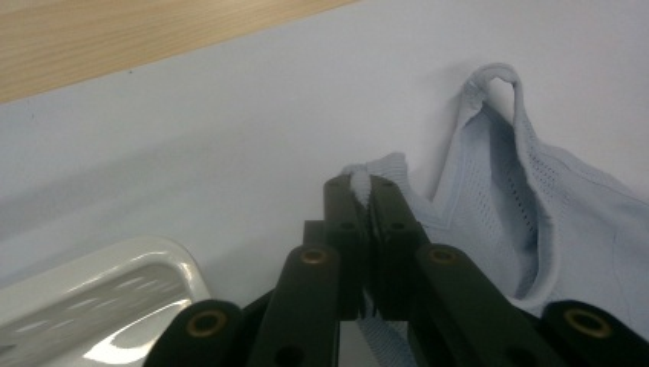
Taking the spot at pixel (508, 153) as the reference, the spot at pixel (614, 28) is farther away by 0.080 meters.
Taking the spot at pixel (285, 328) as the reference, the spot at pixel (323, 75) is farther away by 0.177 meters.
Judging by eye, the spot at pixel (325, 29) is 0.242 meters from the camera.
The distance from the spot at pixel (323, 75) to the spot at pixel (508, 153) is 0.136 meters.
The segment joining the spot at pixel (285, 328) and the spot at pixel (432, 113) has a length of 0.216 meters.
Looking through the camera, the spot at pixel (432, 113) is about 0.239 meters away.
Looking through the camera, the spot at pixel (449, 109) is about 0.243 meters away.
Between the spot at pixel (325, 29) and the spot at pixel (449, 109), the distance is 0.108 meters.
